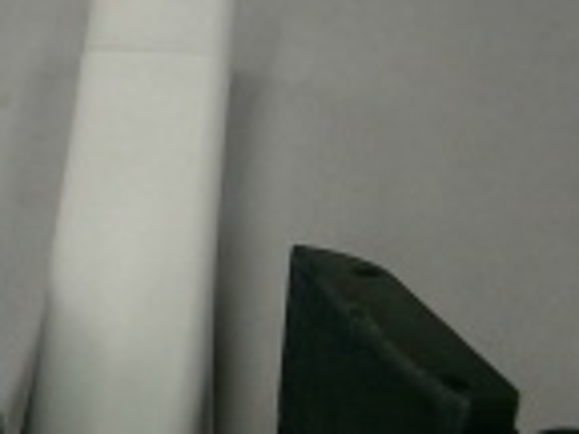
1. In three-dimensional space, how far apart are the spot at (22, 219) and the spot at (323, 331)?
5.8 cm.
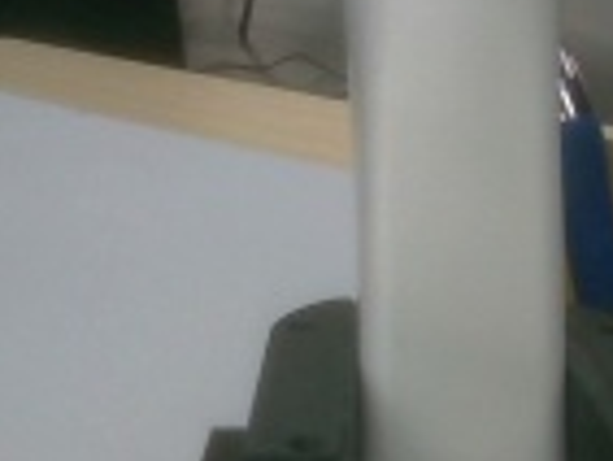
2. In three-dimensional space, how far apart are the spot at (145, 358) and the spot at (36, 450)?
5.0 cm.
